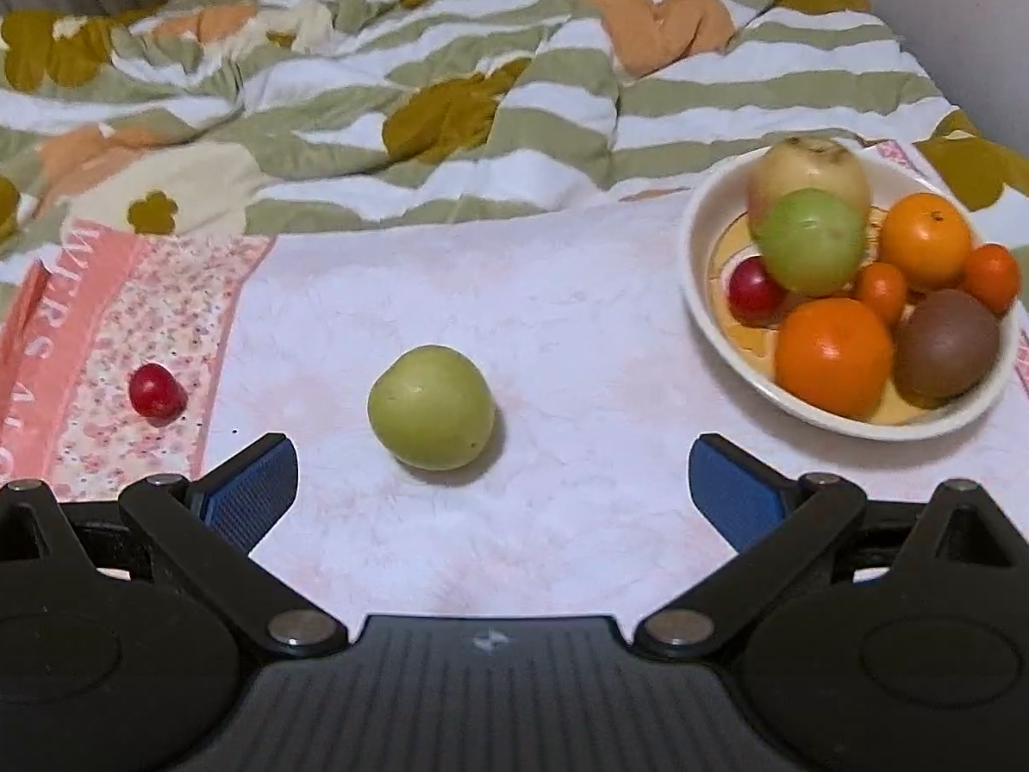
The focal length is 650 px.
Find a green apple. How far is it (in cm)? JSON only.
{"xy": [433, 406], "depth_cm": 26.5}
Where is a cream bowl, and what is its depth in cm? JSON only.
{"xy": [702, 298], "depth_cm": 30.5}
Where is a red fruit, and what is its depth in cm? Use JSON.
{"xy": [154, 390], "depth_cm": 31.6}
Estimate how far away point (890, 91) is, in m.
0.71
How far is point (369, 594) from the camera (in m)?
0.26
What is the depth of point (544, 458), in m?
0.29
